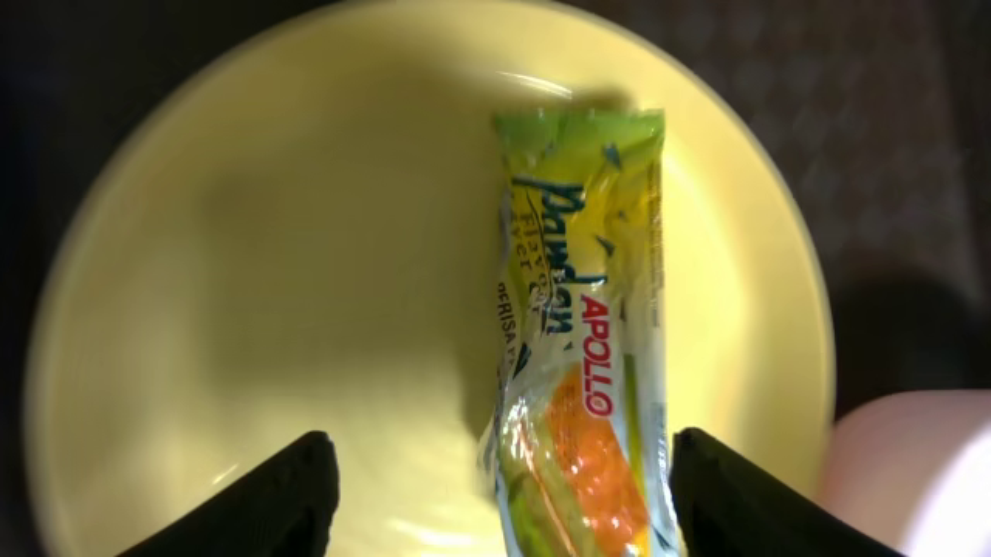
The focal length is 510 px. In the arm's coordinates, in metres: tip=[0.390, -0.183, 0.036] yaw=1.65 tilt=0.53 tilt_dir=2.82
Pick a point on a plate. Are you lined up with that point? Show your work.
Plate: at (270, 304)
Going straight down, the gripper lands at: (462, 408)
Offset right in the image ≈ -0.049 m
Offset up in the image ≈ 0.027 m
Image right, in the arm's axes = (cos(yaw), sin(yaw)) = (cos(1.65), sin(1.65)) = (-0.079, 0.997)
Image up, in the arm's axes = (-sin(yaw), cos(yaw)) = (-0.997, -0.079)
Move = offset right * image right + offset up * image up = -0.049 * (-0.079, 0.997) + 0.027 * (-0.997, -0.079) = (-0.023, -0.051) m
Goal = tip + move = (0.390, -0.183) + (-0.023, -0.051) = (0.367, -0.234) m
Length of the move = sqrt((-0.023)^2 + (-0.051)^2) = 0.056 m
Lined up (within 0.02 m)? 0.056 >= 0.02, so no
